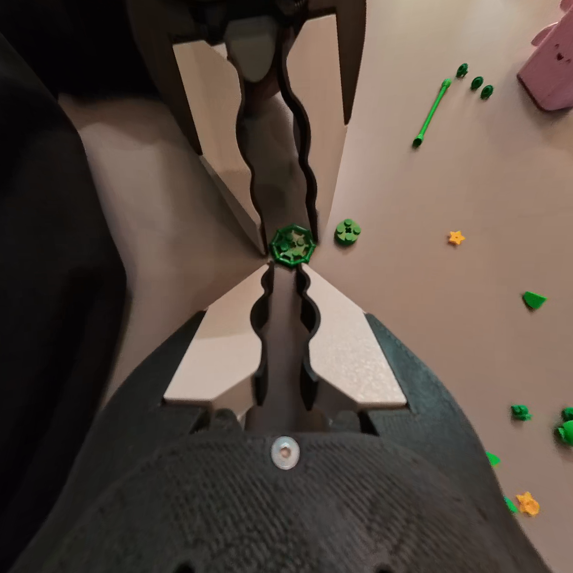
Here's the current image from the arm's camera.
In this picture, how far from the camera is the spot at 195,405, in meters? 0.063 meters
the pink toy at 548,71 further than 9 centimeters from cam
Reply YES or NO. YES
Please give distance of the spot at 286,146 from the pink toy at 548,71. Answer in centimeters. 20.4 centimeters
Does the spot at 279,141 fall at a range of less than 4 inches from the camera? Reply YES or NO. NO
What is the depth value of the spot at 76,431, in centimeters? 12.4 centimeters
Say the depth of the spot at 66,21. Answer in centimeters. 15.5 centimeters
